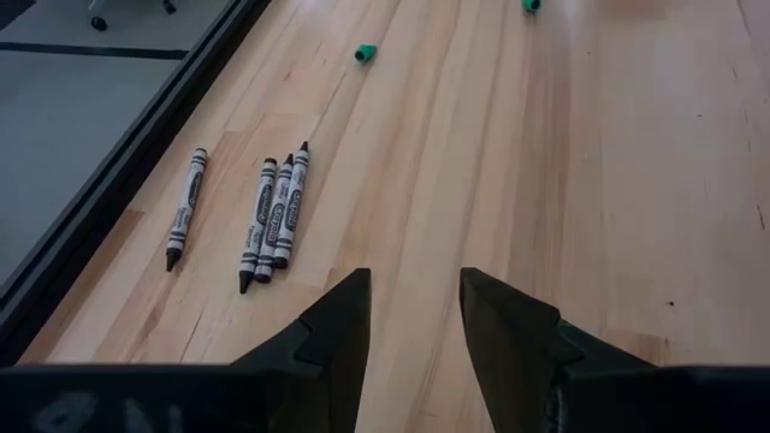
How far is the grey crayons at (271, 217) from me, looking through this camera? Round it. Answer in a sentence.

That's 0.23m.

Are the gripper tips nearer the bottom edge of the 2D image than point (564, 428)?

No.

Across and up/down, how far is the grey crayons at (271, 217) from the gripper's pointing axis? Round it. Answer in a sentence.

Go 0.08m left and 0.02m down.

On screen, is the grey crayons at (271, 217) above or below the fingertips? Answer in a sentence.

The grey crayons at (271, 217) appears above the fingertips in the shot.

